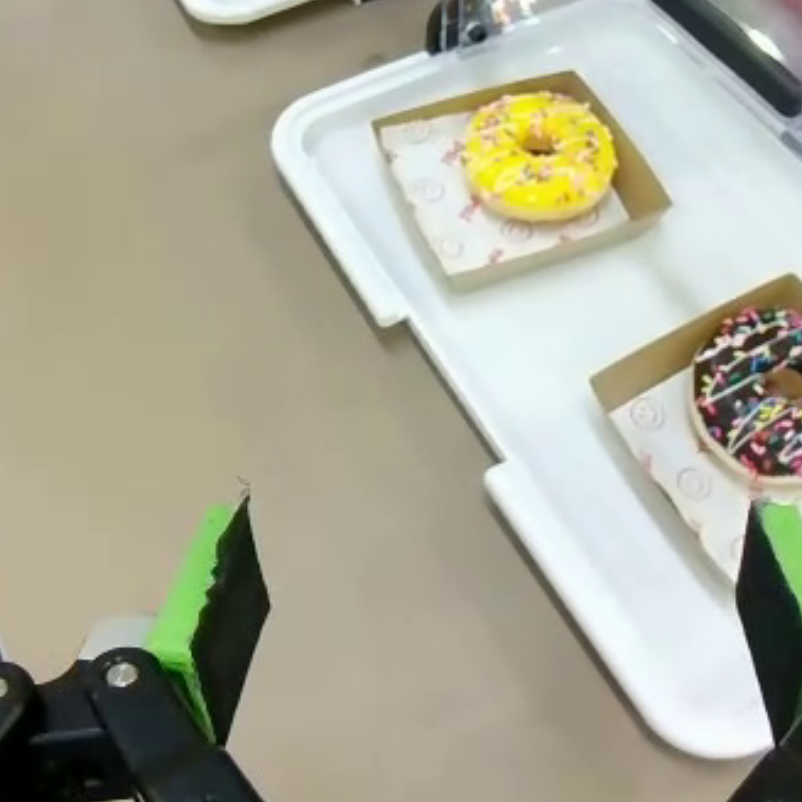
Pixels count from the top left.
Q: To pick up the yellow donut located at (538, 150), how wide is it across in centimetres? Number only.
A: 9.1
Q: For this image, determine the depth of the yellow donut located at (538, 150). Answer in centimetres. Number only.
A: 54.4
